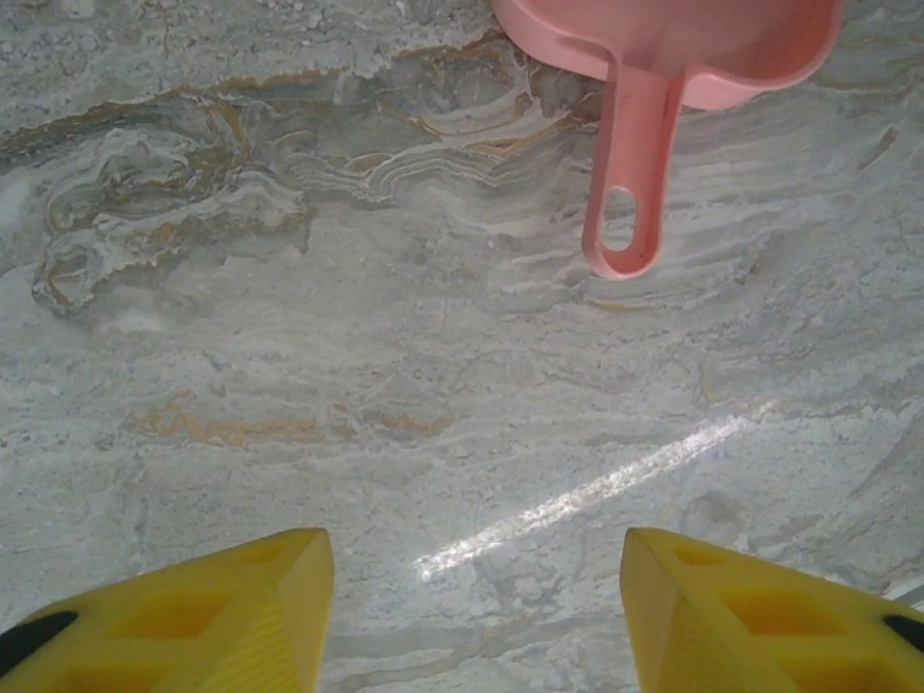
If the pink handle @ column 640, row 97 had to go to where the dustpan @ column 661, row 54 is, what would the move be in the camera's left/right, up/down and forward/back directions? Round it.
Right by 2 cm / up by 3 cm / forward by 2 cm
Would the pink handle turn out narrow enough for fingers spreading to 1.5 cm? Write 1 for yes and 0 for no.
0
